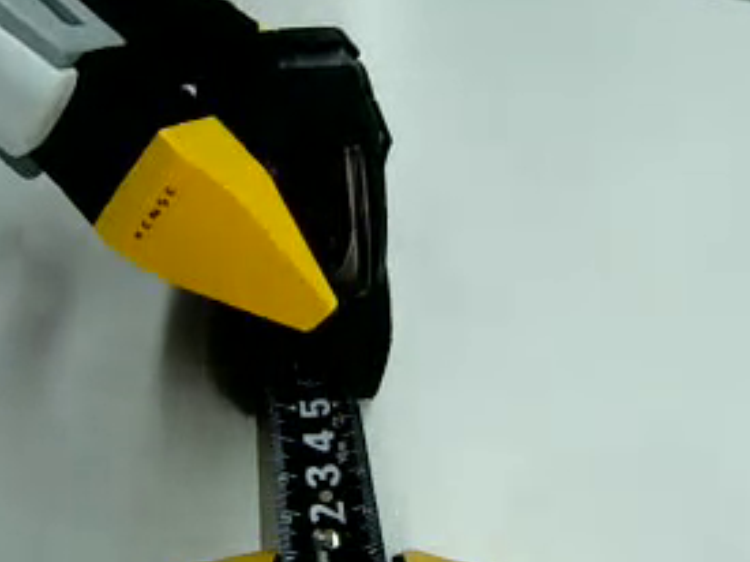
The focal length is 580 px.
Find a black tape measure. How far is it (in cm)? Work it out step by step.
Location: (312, 426)
Edges: (273, 504), (373, 486)
Size in the image = √((373 − 273)² + (504 − 486)²) = 102 px
True size ≈ 2.3 cm
Distance = focal length × true size / size in the image = 580 × 2.3 / 102 = 13.1 cm
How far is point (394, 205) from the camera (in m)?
0.229
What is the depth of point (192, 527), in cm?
13.9
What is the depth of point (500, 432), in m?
0.158
